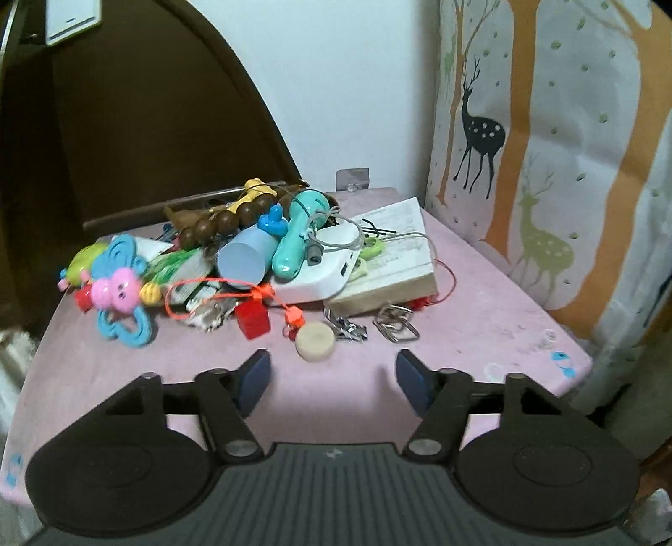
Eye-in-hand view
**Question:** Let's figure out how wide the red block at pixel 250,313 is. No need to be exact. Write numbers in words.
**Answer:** one inch

